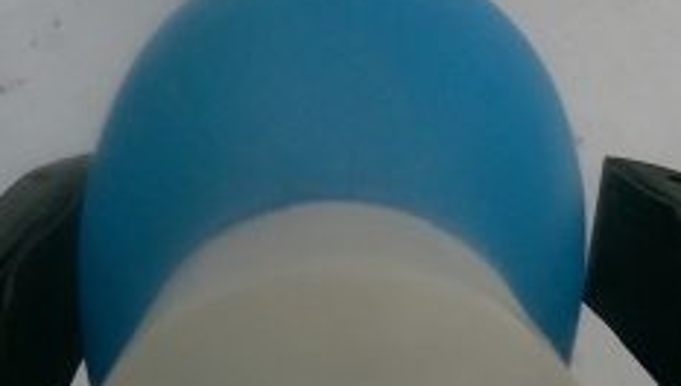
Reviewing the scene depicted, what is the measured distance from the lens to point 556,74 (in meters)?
0.222

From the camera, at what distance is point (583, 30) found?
21.8 cm

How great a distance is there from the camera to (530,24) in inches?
8.52

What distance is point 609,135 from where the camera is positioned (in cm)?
23.0

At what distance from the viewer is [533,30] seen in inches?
8.54

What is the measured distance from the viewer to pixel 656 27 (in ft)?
0.718

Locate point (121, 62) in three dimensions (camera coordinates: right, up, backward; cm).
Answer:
(-7.6, 4.5, -21.3)

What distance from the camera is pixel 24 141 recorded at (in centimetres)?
21.9

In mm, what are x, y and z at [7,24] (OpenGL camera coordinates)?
(-115, 58, -206)

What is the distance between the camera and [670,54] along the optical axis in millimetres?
222

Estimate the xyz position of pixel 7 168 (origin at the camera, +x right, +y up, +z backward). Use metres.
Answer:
(-0.121, 0.009, -0.221)

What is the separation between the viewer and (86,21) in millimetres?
208
